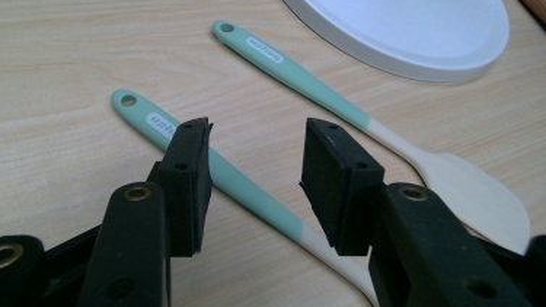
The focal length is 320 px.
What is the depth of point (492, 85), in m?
0.231
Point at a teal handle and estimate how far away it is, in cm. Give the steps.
Location: (254, 48)
Edges: (214, 23), (367, 122)
Apparent size = sqrt((367 - 214)^2 + (122 - 23)^2) = 182 px
Real size: about 10.5 cm
Depth = focal length * real size / apparent size = 320 * 10.5 / 182 = 18.5 cm
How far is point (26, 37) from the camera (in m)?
0.160
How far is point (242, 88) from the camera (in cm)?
17.6
